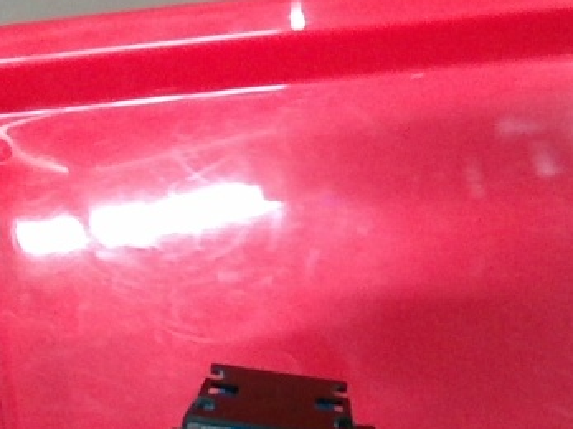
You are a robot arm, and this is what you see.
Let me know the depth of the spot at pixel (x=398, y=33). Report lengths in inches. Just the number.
8.3
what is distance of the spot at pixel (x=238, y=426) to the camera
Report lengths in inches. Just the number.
5.0
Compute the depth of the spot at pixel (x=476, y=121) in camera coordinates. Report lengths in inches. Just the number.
9.2
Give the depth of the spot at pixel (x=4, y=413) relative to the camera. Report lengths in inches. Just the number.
10.1
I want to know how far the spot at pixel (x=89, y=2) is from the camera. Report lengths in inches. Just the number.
9.7
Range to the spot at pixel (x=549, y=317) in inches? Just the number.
9.2
